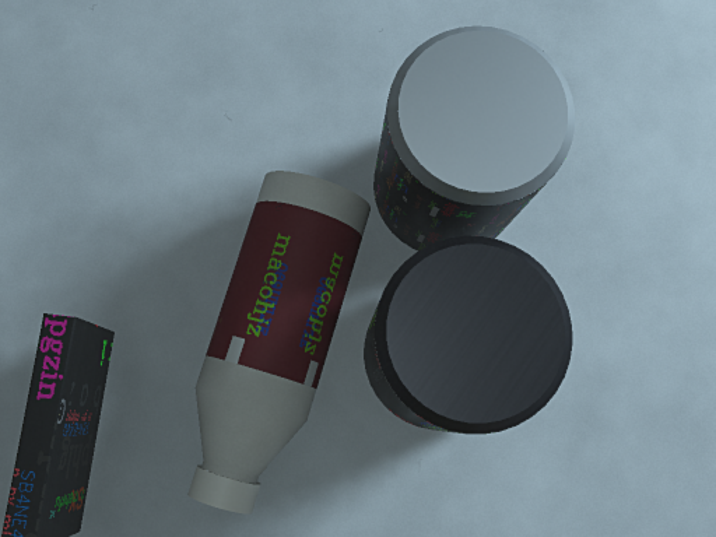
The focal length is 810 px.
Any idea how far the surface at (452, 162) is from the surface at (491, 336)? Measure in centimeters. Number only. 6.7
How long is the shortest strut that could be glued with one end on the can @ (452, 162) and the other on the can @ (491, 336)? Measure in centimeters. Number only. 1.2
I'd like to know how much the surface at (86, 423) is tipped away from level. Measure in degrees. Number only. 90
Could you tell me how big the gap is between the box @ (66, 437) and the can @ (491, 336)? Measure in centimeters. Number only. 12.4
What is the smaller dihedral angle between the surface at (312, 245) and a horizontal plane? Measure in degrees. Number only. 16
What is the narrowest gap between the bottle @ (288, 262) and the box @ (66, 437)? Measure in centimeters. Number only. 4.8
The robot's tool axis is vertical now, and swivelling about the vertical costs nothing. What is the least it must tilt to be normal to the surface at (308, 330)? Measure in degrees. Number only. 38
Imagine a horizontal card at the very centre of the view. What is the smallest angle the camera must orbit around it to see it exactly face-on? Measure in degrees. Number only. 11
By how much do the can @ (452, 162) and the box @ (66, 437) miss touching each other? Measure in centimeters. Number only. 14.5
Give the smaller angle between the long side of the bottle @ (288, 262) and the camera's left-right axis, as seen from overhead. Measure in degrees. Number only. 74
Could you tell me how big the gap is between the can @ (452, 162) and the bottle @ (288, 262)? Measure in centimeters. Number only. 0.6
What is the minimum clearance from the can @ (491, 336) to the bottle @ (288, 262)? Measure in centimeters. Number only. 1.5
